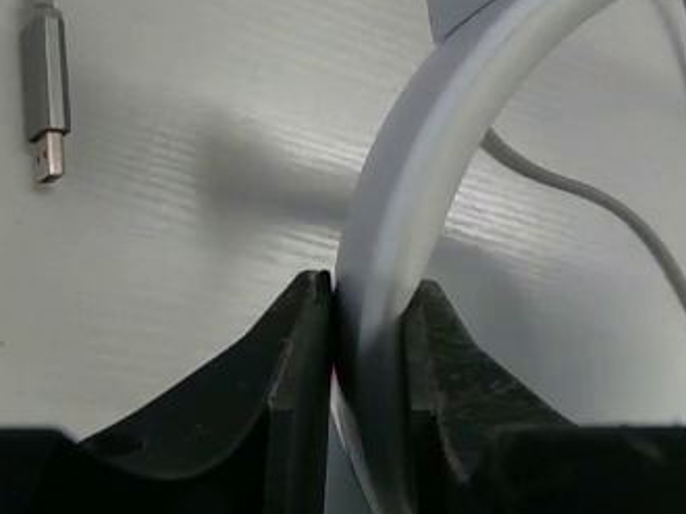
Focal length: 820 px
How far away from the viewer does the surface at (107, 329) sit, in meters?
0.236
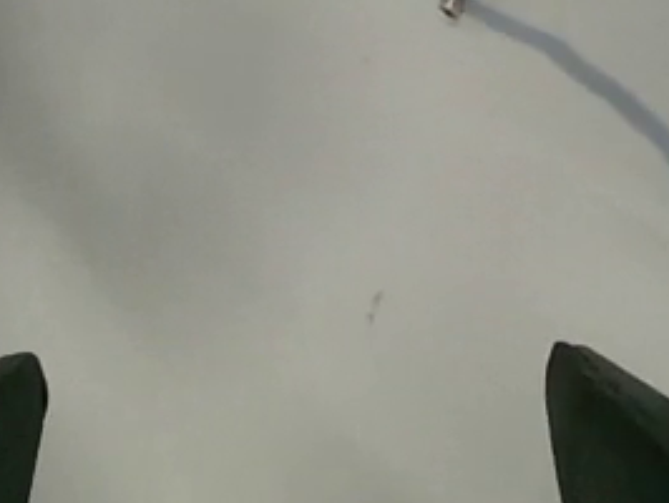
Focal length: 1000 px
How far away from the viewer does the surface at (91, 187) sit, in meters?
0.476
